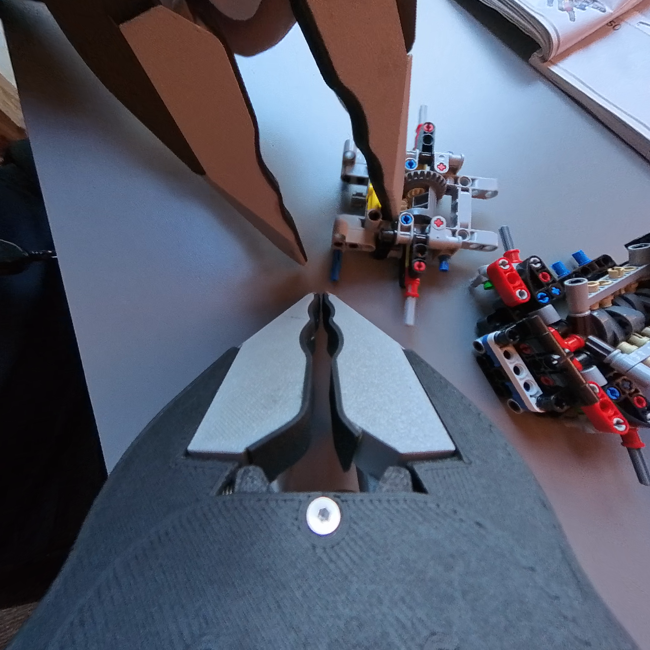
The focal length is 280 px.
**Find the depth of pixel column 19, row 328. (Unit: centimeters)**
18.6 centimetres

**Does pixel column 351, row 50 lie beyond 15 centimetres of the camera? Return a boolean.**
False

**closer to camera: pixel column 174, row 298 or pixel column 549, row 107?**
Pixel column 174, row 298

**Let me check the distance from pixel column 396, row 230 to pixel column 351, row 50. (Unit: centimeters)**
7.1 centimetres

